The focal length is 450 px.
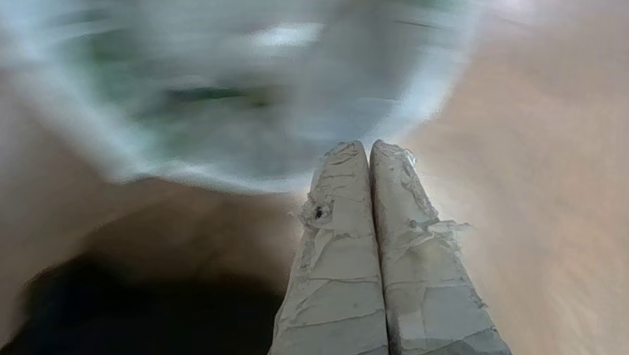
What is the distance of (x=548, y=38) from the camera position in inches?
20.85

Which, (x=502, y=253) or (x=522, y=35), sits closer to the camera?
(x=522, y=35)

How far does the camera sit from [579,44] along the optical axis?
1.748 ft

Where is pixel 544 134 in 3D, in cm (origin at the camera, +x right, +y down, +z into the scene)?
(30.0, -5.6, 58.0)

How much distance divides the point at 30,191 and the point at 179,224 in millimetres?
181

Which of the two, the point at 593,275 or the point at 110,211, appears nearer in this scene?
the point at 110,211

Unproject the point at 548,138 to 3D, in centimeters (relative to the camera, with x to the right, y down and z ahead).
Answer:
(30.7, -5.1, 58.2)

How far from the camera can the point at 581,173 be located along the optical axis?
60.9 centimetres

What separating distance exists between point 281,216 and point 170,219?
0.14 meters

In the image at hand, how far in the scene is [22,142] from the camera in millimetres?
536

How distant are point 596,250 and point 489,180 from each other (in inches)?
9.07

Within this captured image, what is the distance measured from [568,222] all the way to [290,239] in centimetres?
40.3

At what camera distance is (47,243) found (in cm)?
59.8

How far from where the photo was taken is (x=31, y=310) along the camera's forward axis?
1.717 feet

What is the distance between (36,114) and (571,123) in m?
0.65

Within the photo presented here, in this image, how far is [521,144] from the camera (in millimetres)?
584

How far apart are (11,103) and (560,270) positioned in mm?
770

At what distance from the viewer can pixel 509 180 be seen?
0.61 metres

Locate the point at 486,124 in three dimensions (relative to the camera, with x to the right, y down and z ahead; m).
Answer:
(0.218, -0.067, 0.570)

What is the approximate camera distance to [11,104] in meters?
0.52
